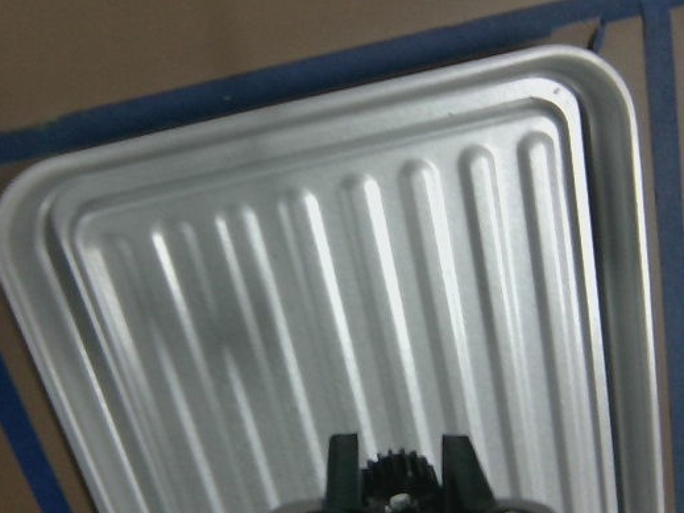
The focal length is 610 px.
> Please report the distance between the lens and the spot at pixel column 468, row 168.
~197 millimetres
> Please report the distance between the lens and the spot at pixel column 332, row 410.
~218 millimetres
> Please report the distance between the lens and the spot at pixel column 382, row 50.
~185 millimetres
